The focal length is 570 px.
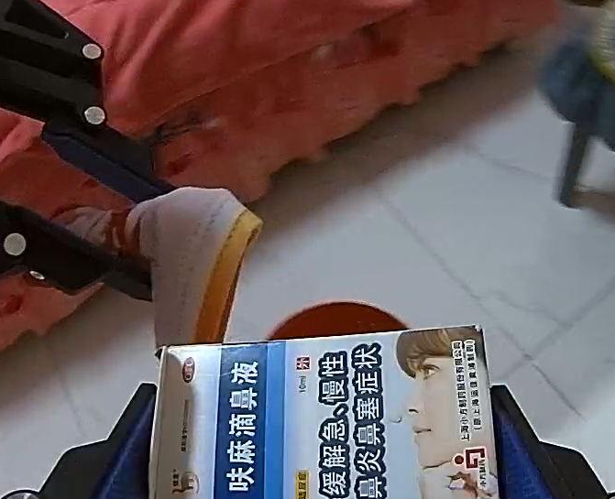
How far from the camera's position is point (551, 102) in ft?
2.776

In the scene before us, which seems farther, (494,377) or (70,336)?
(70,336)

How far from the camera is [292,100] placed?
1048 mm

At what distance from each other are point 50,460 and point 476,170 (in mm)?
1072

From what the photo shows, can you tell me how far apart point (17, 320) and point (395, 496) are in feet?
3.826

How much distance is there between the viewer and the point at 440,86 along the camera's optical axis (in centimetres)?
132.3

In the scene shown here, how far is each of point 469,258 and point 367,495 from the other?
1.005 meters

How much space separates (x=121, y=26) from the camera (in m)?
0.818

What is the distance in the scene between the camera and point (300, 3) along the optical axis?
887 mm

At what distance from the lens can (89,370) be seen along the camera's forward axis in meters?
1.103

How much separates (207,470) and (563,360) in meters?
0.934

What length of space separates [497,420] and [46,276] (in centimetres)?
13.7

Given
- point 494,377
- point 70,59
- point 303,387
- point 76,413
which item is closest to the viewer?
point 303,387

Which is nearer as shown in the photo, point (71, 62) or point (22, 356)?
point (71, 62)

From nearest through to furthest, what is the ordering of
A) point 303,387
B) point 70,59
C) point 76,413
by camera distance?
point 303,387
point 70,59
point 76,413

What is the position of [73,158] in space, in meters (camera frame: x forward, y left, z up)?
(0.192, 0.085, 0.033)

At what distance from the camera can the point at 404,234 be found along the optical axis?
3.670 feet

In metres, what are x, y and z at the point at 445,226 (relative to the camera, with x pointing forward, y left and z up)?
(1.107, -0.275, 0.046)

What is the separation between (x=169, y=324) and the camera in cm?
16.6

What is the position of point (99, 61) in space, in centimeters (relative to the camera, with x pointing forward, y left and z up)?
(19.2, 7.7, 7.0)

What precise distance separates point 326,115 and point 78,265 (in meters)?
1.003

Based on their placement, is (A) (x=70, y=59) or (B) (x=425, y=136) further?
(B) (x=425, y=136)

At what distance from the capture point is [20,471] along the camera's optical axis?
1.005m
